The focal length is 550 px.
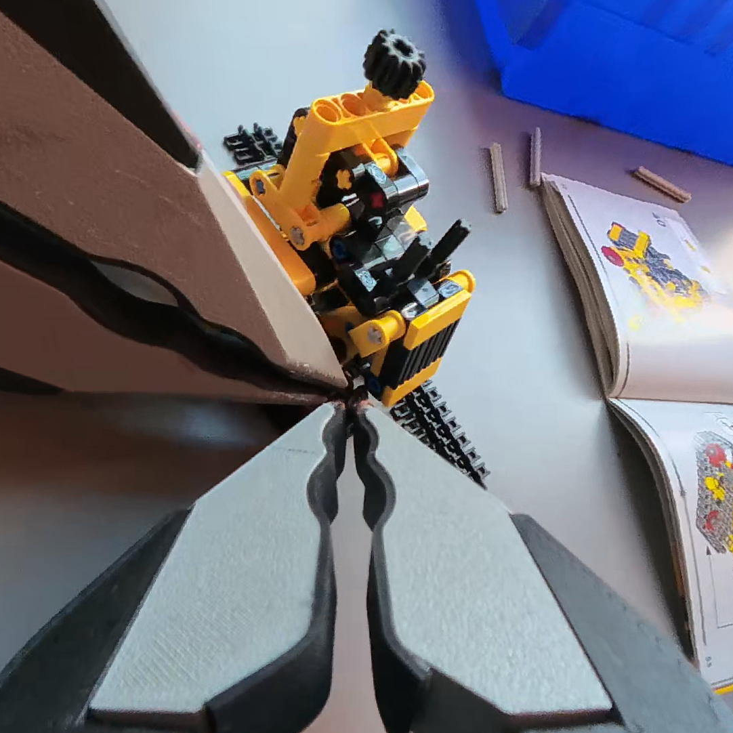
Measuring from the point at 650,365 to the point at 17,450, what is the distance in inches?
9.33

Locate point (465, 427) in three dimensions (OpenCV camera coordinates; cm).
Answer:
(3.5, 2.5, 19.8)

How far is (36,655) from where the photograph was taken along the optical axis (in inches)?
2.50

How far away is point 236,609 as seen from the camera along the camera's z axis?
71mm

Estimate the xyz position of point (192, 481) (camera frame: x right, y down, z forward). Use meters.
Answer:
(-0.049, 0.034, 0.149)

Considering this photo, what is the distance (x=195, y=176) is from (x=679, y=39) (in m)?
0.284

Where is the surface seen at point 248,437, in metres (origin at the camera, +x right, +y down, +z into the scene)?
(-0.036, 0.023, 0.162)

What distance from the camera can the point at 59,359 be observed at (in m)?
0.118

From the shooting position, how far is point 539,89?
0.311 m

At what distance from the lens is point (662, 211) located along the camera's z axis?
32.2 centimetres

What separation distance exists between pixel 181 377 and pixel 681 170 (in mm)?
350

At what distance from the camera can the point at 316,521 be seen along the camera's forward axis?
0.297 feet

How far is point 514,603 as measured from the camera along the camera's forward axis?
0.242ft

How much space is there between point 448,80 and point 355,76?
0.178 ft

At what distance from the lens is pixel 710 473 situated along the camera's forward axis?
21.6 centimetres

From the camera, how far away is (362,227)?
5.78 inches
